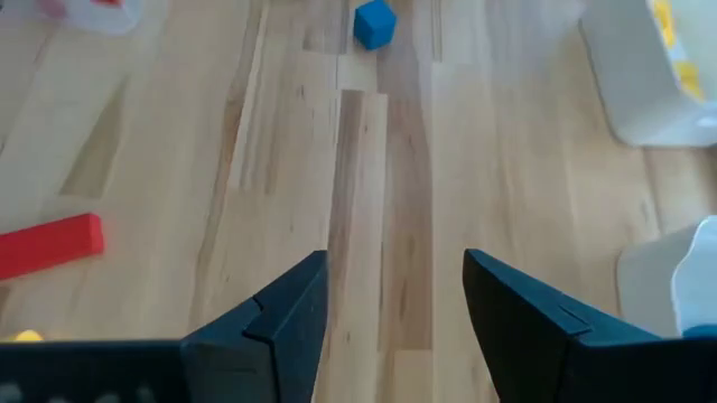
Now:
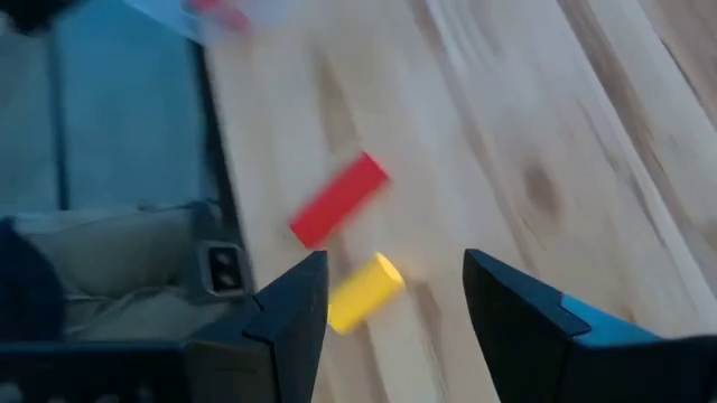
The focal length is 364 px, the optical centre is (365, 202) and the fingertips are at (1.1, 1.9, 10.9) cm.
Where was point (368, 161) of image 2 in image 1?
[91, 221]
